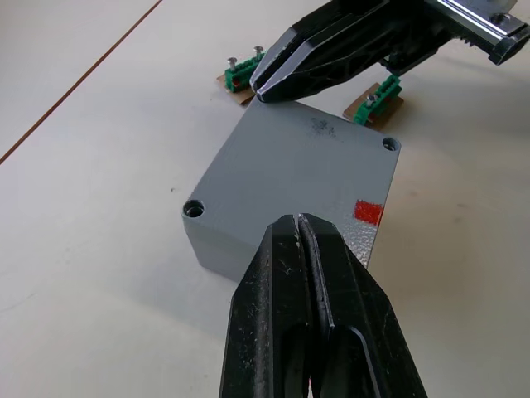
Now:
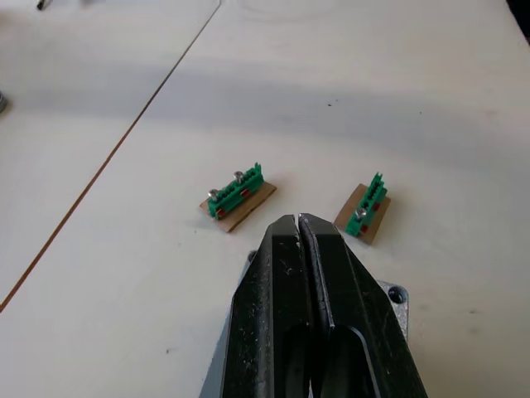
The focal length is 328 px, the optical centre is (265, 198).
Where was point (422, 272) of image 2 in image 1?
[420, 166]
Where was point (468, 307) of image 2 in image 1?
[457, 200]
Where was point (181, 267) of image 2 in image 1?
[193, 127]
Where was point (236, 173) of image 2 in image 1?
[256, 48]
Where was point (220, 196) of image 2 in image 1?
[238, 68]
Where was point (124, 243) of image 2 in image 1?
[142, 100]
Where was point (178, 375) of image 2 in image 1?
[179, 209]
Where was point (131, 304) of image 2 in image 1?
[143, 149]
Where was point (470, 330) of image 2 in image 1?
[454, 218]
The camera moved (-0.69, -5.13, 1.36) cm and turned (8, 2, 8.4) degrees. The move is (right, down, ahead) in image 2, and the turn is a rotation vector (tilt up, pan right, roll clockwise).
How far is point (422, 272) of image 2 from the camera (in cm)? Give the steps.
Same point in image 1: (420, 166)
Lens distortion: small
Without the rotation = (420, 166) rotated by (-8, -2, -8.4) degrees = (402, 191)
Disparity in y = 191 - 272 = -81 px
Pixels from centre = 191 - 198 = -7 px
Depth = (focal length * move down - pixels from centre * move ahead) / disparity = (328 * (-5.13) - (-7) * 1.36) / (-81) = (-1682.64 - (-9.52)) / (-81) = -1673.12 / (-81) = 20.7 cm
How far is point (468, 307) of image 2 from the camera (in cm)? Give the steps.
Same point in image 1: (457, 200)
Lens distortion: small
Without the rotation = (457, 200) rotated by (-8, -2, -8.4) degrees = (444, 218)
Disparity in y = 218 - 307 = -89 px
Pixels from centre = 218 - 198 = 20 px
Depth = (focal length * move down - pixels from centre * move ahead) / disparity = (328 * (-5.13) - 20 * 1.36) / (-89) = (-1682.64 - 27.2) / (-89) = -1709.84 / (-89) = 19.2 cm
